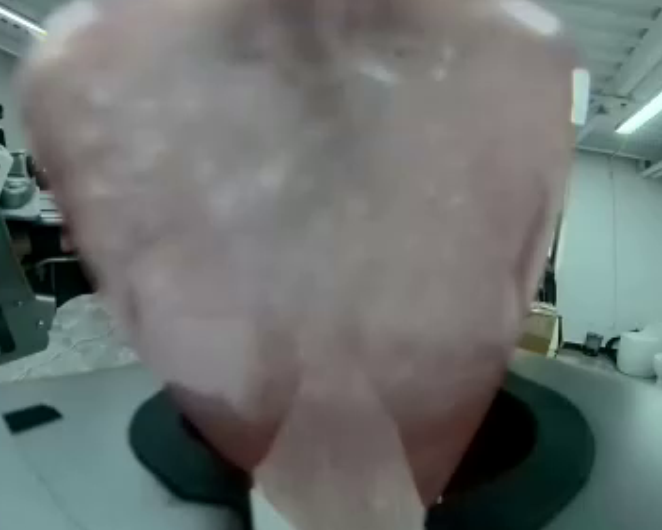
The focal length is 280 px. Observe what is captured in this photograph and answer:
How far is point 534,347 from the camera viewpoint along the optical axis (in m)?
2.21

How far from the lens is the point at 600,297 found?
2.71 metres

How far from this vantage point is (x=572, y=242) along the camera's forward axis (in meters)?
2.87

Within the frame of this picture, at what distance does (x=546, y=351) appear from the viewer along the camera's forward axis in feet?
7.03

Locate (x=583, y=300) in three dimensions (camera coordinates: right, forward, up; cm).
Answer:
(310.9, 283.9, -60.7)

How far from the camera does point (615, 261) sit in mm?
2579

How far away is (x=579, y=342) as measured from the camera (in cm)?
287.3

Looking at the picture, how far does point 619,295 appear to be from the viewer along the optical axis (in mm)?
2575

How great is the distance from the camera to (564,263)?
2.95 m

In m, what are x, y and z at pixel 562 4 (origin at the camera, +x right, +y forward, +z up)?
(1.475, 0.969, 1.591)

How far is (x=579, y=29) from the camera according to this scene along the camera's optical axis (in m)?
1.10

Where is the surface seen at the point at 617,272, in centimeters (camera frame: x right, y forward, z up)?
(349.6, 257.4, -28.9)
